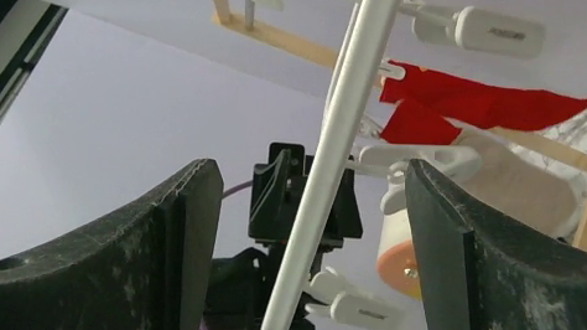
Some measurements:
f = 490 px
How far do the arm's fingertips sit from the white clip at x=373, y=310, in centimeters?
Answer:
about 28.7 centimeters
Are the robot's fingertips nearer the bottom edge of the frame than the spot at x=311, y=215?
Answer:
no
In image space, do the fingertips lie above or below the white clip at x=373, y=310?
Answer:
above
